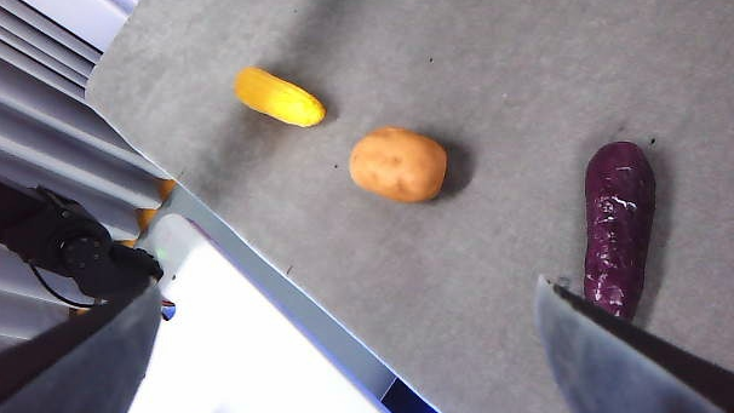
Is 50 cm more than the distance from the fingertips to the eggplant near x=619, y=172?

yes

